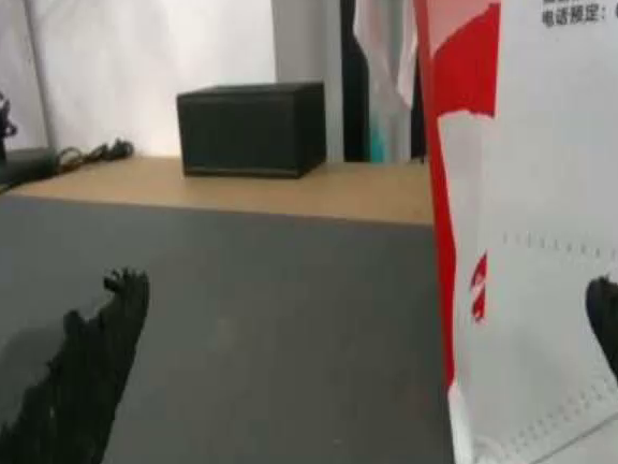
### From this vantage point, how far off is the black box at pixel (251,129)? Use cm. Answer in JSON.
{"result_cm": 78.9}

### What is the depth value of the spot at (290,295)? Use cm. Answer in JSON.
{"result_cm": 43.9}

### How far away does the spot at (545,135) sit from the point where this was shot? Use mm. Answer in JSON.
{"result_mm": 200}

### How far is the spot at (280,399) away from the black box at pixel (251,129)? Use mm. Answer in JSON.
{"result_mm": 511}

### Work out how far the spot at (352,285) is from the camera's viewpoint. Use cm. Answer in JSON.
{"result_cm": 44.9}

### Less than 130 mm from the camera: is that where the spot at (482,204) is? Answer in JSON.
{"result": false}

